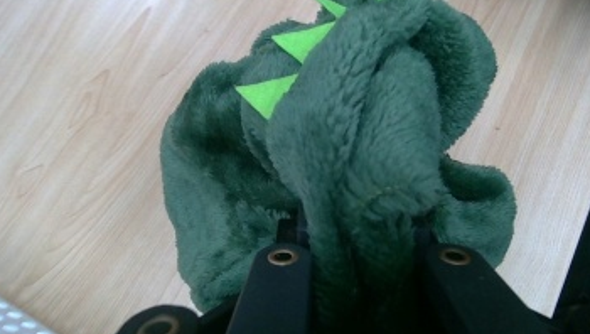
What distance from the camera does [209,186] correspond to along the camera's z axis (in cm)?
13.1

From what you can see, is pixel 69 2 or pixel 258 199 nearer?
pixel 258 199

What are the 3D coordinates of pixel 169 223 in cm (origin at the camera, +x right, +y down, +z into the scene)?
(-9.9, 4.5, 29.2)

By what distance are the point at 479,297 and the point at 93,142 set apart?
331 mm

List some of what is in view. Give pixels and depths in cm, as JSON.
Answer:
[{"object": "plush toy", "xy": [358, 145], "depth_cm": 7.8}]

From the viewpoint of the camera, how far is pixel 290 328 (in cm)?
5.5

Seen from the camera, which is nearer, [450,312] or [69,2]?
[450,312]

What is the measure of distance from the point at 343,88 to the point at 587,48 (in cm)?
32.1

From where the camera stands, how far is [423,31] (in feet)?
0.286

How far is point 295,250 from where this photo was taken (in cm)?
7.8

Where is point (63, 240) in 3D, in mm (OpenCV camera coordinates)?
(-186, 59, 298)

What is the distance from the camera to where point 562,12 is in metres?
0.301

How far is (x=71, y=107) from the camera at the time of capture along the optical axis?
0.330 meters

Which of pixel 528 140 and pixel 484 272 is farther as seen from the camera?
pixel 528 140

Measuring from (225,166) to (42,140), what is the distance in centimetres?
27.1

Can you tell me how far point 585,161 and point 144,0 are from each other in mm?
401

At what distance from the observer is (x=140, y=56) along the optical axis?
13.25 inches

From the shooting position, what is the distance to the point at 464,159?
27.7cm
